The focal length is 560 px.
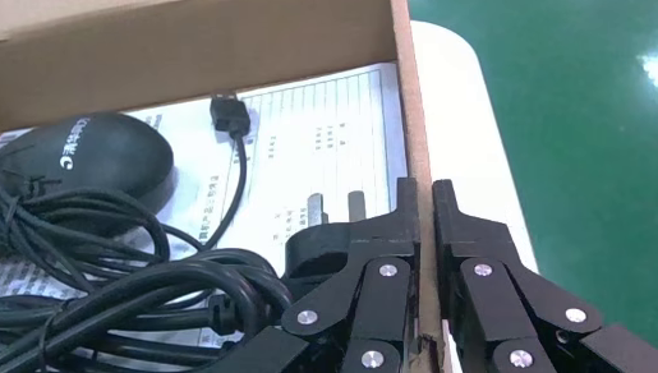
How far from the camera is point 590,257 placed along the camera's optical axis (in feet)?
3.25

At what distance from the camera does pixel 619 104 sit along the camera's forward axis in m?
1.20

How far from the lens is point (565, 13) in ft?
4.67

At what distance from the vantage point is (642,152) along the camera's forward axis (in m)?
1.11

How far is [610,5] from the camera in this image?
1.41m

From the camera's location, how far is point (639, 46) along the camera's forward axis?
130.2 centimetres

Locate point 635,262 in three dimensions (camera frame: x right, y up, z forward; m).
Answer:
(0.568, -0.141, 0.970)

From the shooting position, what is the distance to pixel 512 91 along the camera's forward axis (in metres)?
1.28

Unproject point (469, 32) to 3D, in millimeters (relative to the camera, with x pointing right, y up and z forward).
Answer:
(372, 407, 1441)

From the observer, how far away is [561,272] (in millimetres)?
987

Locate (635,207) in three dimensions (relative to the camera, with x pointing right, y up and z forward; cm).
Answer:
(60.7, -4.2, 103.8)

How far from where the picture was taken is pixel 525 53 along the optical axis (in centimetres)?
135.9
